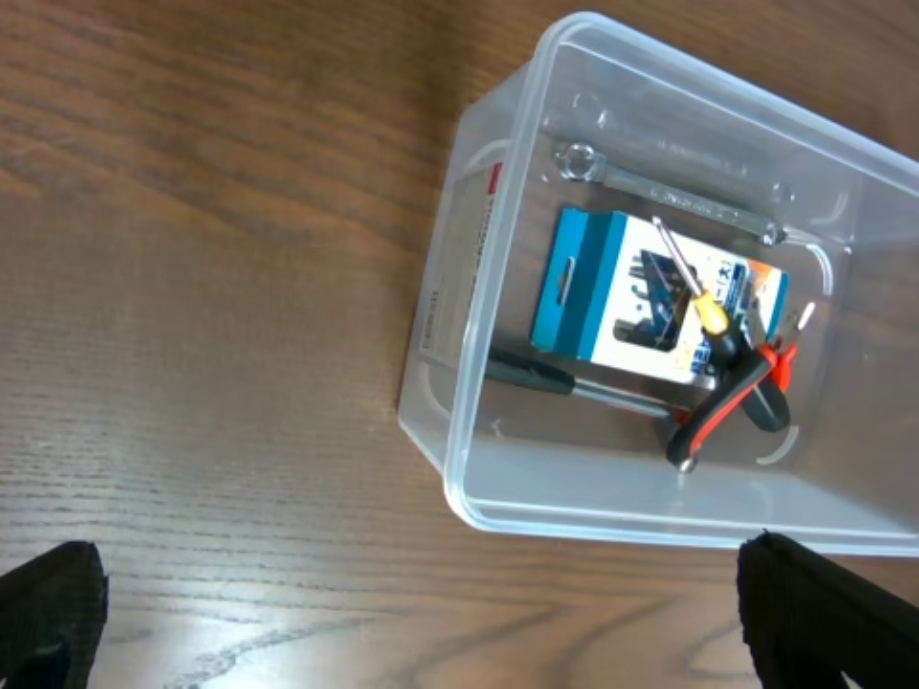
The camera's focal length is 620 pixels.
Question: In the wrist-mounted camera's frame, is an up or a down shift needed to point at the silvery wrench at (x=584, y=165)?
Options: down | up
Answer: up

Question: my fingertips and the container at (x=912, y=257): how far apart?
Options: 833 millimeters | 405 millimeters | 197 millimeters | 96 millimeters
Answer: 405 millimeters

Question: how much left or right till im lined up with the silvery wrench
Options: 75 millimeters right | 75 millimeters left
Answer: 75 millimeters right

Question: Given the gripper's current pointing direction, how far ahead of the fingertips is the silvery wrench?
Options: 267 millimeters | 142 millimeters
Answer: 267 millimeters

